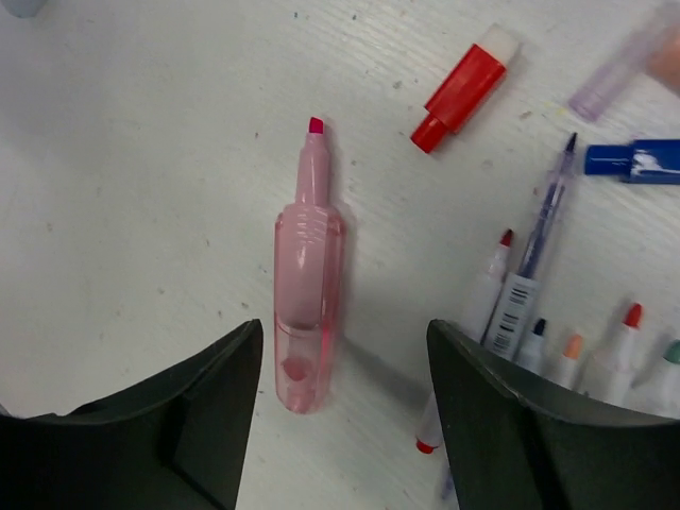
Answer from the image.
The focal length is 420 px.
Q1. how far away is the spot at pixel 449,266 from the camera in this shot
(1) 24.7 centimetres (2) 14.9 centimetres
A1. (2) 14.9 centimetres

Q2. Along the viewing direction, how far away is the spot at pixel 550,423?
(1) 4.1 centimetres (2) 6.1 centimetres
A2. (2) 6.1 centimetres

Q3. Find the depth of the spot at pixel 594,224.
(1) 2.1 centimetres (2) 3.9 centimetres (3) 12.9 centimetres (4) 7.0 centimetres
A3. (3) 12.9 centimetres

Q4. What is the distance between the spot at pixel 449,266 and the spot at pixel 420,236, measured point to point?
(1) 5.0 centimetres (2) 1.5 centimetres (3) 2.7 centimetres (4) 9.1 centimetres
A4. (2) 1.5 centimetres

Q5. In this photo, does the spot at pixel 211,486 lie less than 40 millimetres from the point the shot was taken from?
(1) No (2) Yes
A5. (1) No

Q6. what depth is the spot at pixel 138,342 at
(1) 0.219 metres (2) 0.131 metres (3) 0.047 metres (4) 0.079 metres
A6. (1) 0.219 metres

